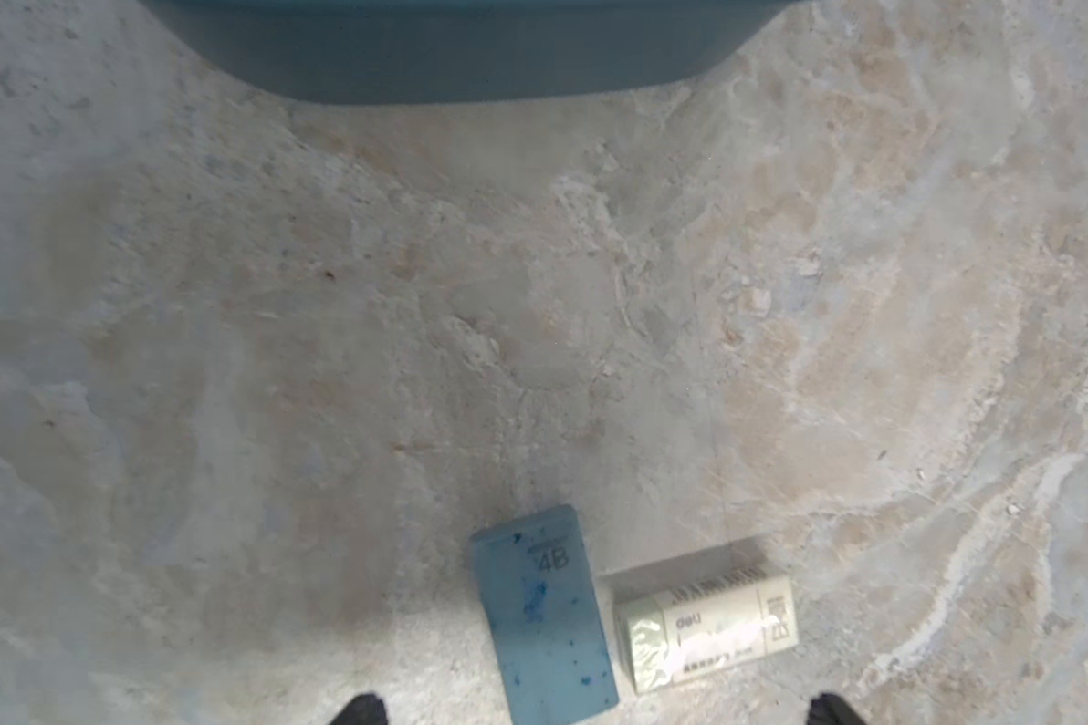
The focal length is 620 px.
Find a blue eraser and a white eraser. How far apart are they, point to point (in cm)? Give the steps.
Blue eraser: pixel (542, 619), depth ≈ 13.8 cm
White eraser: pixel (706, 619), depth ≈ 14.5 cm
Gap in the image plane ≈ 3.8 cm
Depth gap = 14.5 − 13.8 = 0.7 cm
Total distance = √(gap in the image plane² + depth gap²) = √(3.8² + 0.7²) = 3.9 cm
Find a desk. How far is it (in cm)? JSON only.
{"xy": [116, 383], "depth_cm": 12.7}
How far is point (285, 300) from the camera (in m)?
0.134
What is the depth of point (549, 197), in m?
0.147
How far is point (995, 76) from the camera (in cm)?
17.6
